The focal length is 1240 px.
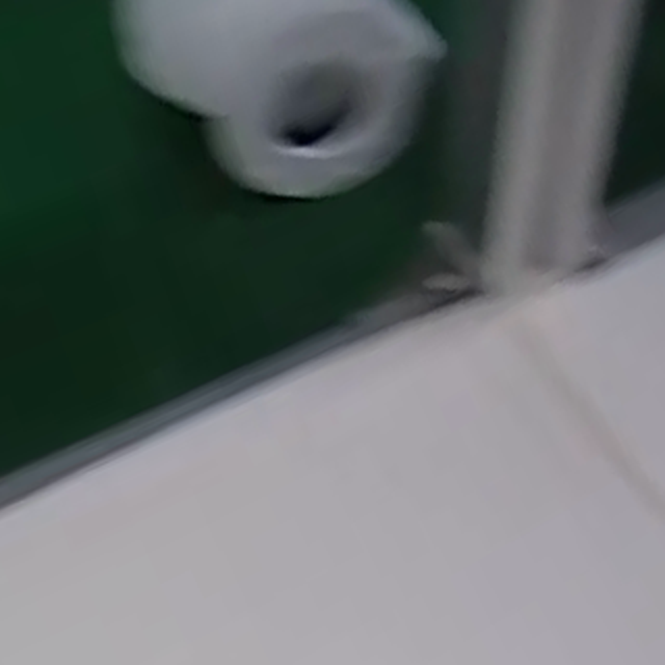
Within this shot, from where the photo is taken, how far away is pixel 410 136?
540 millimetres

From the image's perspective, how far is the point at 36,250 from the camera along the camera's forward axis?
2.051 feet

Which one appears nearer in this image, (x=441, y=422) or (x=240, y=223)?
(x=441, y=422)

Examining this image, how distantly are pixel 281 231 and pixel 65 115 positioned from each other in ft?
0.416

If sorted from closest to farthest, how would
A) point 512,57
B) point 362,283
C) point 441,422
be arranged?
point 512,57 → point 441,422 → point 362,283

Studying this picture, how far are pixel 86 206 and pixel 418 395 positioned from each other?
245mm

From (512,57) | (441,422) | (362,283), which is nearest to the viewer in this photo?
(512,57)

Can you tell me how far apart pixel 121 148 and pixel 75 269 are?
2.48 inches

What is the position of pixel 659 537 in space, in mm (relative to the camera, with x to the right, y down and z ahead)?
(113, 71, 420)

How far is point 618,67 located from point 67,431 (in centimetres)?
34.2

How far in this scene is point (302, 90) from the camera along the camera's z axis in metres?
0.518

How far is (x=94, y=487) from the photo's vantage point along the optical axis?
0.461 meters

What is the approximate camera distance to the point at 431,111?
0.536m

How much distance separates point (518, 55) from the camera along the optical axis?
1.301ft

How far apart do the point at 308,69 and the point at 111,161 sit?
0.151 meters

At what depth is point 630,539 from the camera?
423 millimetres

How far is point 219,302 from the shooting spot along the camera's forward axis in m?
0.614

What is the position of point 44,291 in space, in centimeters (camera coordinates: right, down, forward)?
(-14.0, -1.9, 62.4)

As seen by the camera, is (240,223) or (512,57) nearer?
(512,57)

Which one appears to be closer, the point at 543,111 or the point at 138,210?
the point at 543,111

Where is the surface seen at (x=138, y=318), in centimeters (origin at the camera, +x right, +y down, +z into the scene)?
(-9.5, -0.6, 62.3)

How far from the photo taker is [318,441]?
0.463 meters

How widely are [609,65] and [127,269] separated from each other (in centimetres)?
29.4
